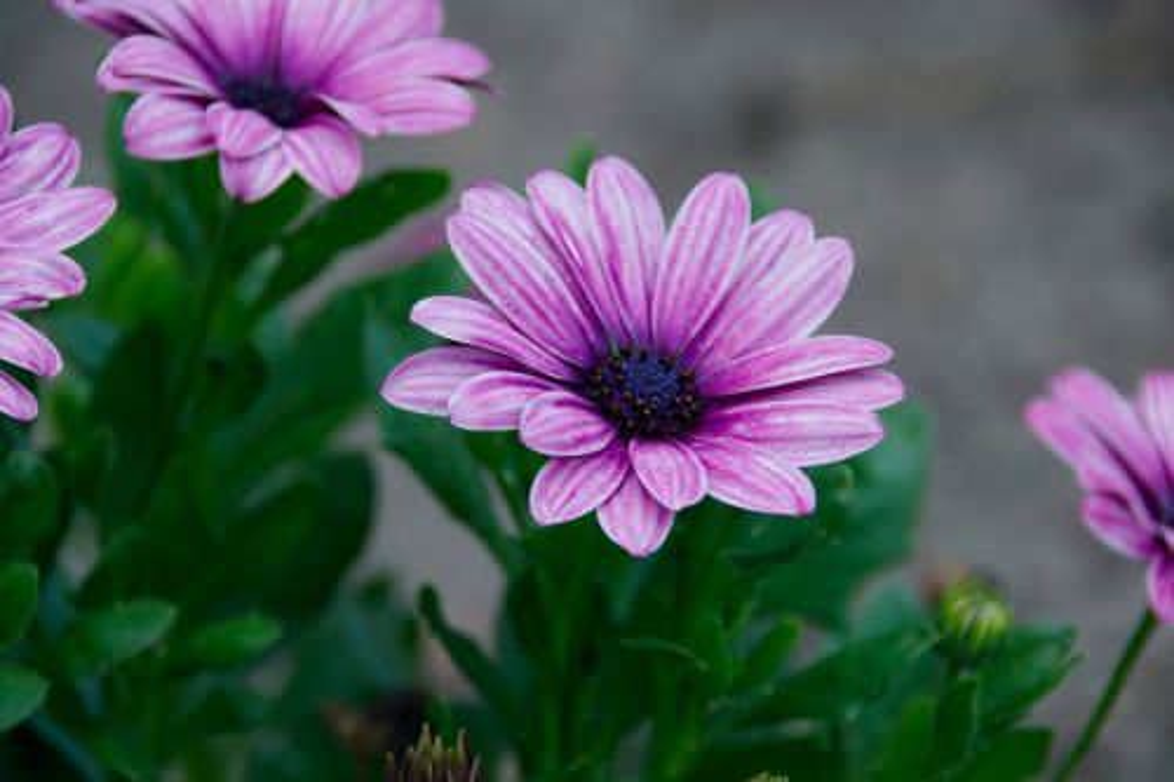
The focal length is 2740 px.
(1) Hey, how wide's the pink flower at [651, 351]? (Unit: centimetres)
Solution: 5.4cm.
(2) How wide is the clustered flower center florets at [644, 393], for grasping purposes? (Unit: centimetres)
Solution: 1.3cm.
(3) Give an estimate of the distance between the green leaf at [351, 226] and the pink flower at [651, 351]. (Unit: centimetres)
Solution: 4.6cm.
